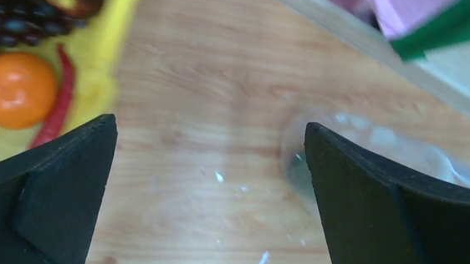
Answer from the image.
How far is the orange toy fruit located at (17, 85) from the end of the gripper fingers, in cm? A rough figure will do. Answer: 28
